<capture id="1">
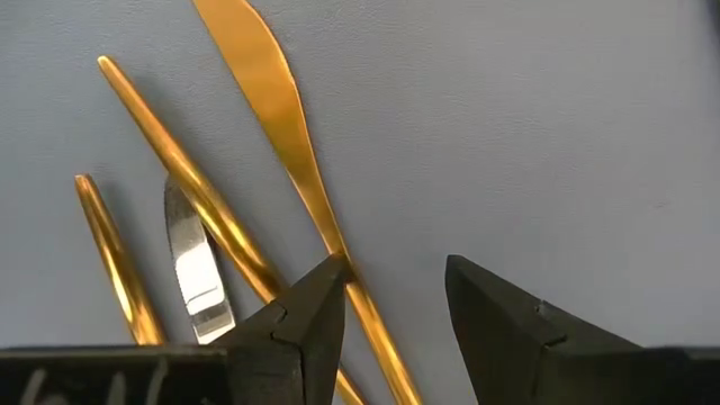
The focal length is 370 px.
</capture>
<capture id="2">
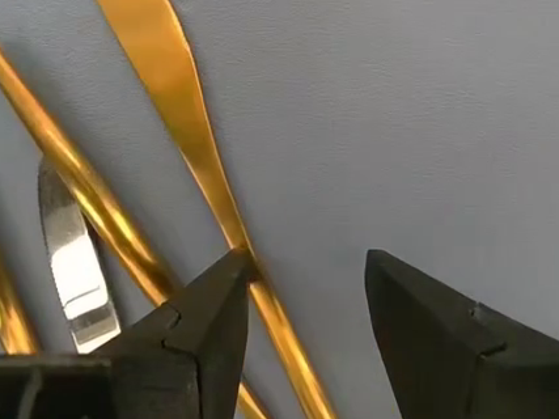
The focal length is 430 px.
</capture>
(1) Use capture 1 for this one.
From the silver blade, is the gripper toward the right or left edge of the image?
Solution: Right
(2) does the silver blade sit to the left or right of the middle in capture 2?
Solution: Left
